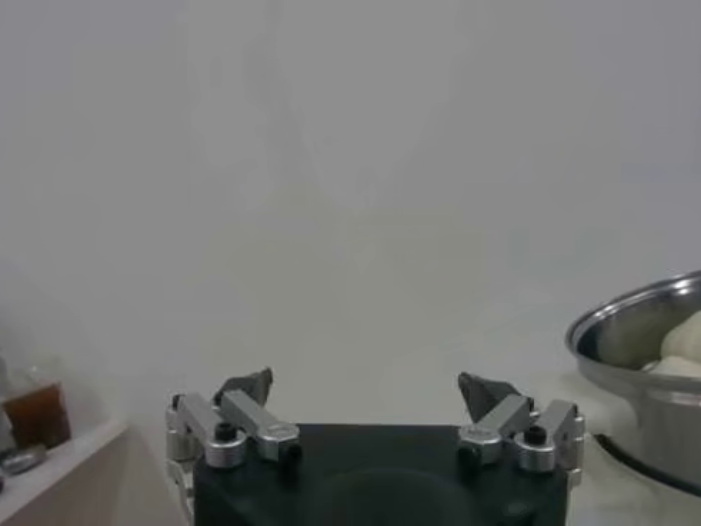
| distant one of the point at (x=517, y=295), the point at (x=654, y=319) | point at (x=517, y=295) |
| distance from the point at (x=517, y=295) to the point at (x=557, y=189) (mm) | 155 |
| estimated depth of the point at (x=43, y=306) (mm) | 708 |
| depth at the point at (x=126, y=446) (mm) | 722 |
| the point at (x=557, y=189) camera range (mm) | 646 |
